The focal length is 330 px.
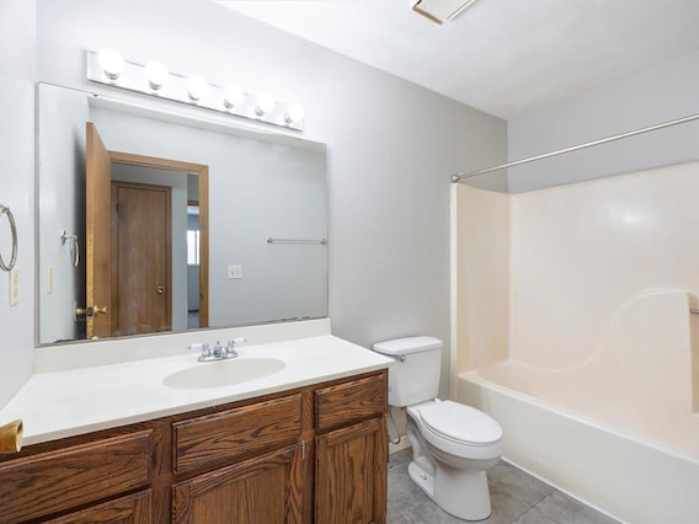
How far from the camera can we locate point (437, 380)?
208cm

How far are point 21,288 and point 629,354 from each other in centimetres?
311

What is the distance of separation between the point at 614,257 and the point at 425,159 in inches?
55.9

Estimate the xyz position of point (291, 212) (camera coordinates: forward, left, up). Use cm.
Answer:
(175, 32, 27)

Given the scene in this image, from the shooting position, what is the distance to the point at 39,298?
1149mm

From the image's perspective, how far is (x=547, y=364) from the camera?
2538mm

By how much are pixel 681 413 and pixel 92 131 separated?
3.28 meters

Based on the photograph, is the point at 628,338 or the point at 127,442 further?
the point at 628,338

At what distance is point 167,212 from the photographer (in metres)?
1.43

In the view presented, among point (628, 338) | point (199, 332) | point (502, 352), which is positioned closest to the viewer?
point (199, 332)

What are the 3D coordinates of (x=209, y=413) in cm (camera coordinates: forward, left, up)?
(100, 44, -47)

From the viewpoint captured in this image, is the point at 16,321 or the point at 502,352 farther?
the point at 502,352

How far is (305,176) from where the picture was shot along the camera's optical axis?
1786mm

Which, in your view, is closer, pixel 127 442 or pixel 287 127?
pixel 127 442

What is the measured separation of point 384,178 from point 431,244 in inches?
22.8

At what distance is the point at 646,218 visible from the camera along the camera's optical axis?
7.02ft

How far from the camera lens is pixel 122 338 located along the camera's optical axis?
1.29 m

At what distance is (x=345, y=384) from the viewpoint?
1.30 metres

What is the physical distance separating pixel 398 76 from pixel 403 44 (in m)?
0.30

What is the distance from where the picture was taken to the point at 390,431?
2.13m

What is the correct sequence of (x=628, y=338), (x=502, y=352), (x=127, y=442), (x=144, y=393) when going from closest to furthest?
(x=127, y=442) → (x=144, y=393) → (x=628, y=338) → (x=502, y=352)

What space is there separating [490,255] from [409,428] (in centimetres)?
145

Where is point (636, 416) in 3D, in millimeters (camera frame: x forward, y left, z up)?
(2090, -1752, -945)
